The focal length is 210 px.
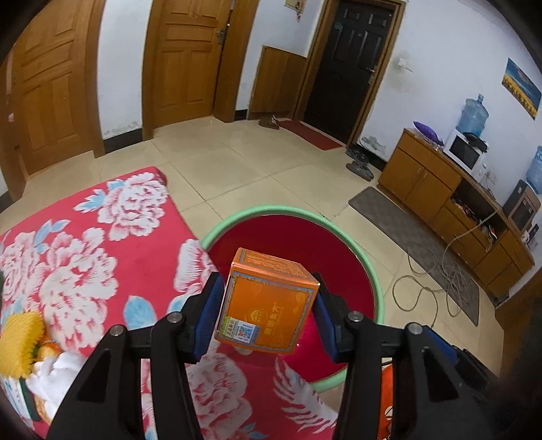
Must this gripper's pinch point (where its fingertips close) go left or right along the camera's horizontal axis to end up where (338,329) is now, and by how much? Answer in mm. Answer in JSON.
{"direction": "right", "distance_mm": 27}

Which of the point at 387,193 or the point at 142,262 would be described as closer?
the point at 142,262

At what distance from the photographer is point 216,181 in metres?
1.22

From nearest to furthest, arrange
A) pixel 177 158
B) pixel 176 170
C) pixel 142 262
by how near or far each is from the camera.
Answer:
pixel 142 262 < pixel 176 170 < pixel 177 158

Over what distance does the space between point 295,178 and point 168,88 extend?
144.0 cm

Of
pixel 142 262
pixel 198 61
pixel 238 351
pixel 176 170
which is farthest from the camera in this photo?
pixel 198 61

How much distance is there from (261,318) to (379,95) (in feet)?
7.71

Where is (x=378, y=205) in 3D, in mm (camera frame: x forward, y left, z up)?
(1422, -838, 137)

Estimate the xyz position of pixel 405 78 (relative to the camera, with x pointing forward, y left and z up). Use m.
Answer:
(1.318, -1.336, 1.426)

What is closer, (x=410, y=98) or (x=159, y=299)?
(x=159, y=299)

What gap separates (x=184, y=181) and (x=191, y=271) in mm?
1100

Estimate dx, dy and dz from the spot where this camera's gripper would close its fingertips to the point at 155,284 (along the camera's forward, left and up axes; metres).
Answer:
(0.046, 0.110, -0.024)

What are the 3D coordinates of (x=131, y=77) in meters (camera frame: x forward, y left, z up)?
(0.979, 0.995, 1.068)

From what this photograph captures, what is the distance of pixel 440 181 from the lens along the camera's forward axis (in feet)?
3.70

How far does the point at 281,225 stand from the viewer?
12.22 inches

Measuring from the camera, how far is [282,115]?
7.890ft

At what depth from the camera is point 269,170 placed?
1433 mm

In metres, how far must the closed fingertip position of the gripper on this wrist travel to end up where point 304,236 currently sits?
0.20

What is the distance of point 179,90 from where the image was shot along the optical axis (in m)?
1.55

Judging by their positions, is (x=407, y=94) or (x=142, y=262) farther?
(x=407, y=94)

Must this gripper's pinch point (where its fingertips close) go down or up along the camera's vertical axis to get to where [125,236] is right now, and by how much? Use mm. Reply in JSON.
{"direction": "up", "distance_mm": 21}

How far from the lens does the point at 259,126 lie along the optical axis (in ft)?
6.73

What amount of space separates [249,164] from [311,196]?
0.49 metres

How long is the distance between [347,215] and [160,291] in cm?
124.6

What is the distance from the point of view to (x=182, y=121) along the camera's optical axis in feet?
6.00

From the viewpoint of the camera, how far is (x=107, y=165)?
113.0 cm

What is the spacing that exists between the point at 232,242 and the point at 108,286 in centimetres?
17.6
